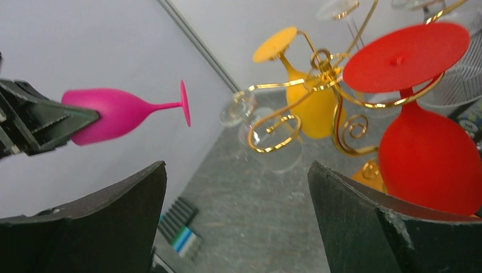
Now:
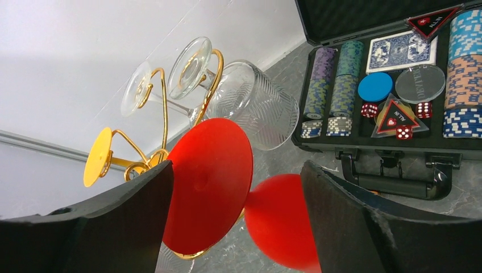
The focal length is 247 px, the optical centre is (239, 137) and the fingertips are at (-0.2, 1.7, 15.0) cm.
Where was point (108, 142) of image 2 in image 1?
[289, 38]
